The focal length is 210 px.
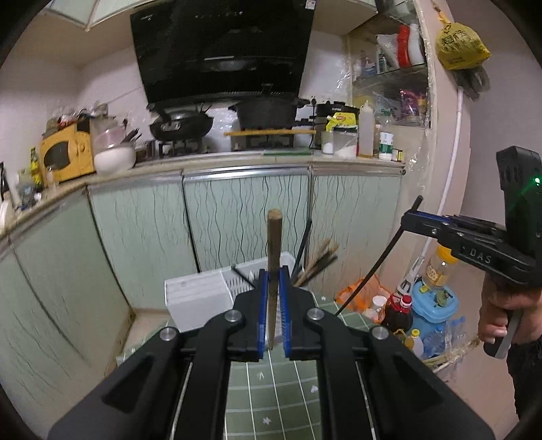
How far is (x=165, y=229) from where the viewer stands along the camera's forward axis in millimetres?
721

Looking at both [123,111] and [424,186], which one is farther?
[123,111]

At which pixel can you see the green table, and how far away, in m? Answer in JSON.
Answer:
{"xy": [271, 389], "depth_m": 0.301}

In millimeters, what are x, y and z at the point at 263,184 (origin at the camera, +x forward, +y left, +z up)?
(709, 30, 140)

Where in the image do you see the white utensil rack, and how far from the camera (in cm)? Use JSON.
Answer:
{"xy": [200, 294], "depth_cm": 29.7}

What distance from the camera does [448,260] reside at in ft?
2.099

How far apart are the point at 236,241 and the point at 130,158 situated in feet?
1.770

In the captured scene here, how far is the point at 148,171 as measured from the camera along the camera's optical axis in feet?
2.045

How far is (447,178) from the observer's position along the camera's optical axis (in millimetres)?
598

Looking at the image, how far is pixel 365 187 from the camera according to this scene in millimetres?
755

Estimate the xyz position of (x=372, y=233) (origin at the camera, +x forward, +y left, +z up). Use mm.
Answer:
(855, -449, -36)

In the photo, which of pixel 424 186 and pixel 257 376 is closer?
pixel 257 376

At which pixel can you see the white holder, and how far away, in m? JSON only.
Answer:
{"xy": [217, 288], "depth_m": 0.313}

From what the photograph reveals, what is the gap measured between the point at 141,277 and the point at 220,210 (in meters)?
0.507

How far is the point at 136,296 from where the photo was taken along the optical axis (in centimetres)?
83.5

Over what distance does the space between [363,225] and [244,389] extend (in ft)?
2.470

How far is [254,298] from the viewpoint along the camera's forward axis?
0.092m

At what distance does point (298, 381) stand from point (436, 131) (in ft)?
2.864

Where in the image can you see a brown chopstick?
(273, 244)

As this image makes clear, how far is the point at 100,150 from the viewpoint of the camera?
54.4 centimetres

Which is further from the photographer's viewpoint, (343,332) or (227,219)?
(227,219)
